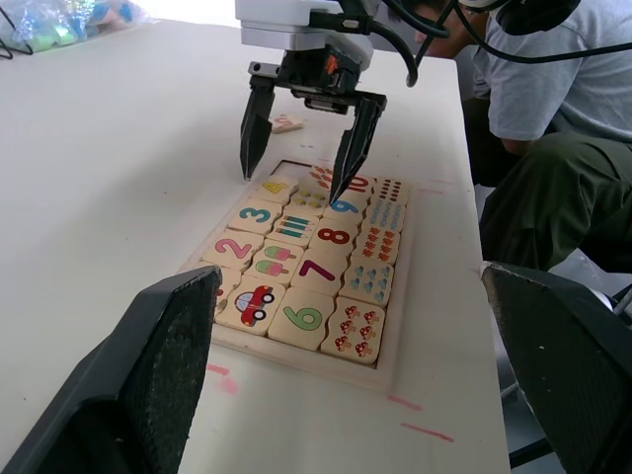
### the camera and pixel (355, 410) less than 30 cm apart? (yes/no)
Yes.

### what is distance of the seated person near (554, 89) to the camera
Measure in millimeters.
844 mm, roughly.

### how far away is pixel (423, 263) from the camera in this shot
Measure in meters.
The depth is 0.258 m.

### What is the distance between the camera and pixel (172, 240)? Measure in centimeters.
I'd say 25.2 cm.

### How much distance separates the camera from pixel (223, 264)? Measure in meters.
It's about 0.235 m away.

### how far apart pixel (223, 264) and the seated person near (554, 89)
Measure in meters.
Estimated: 0.900 m.

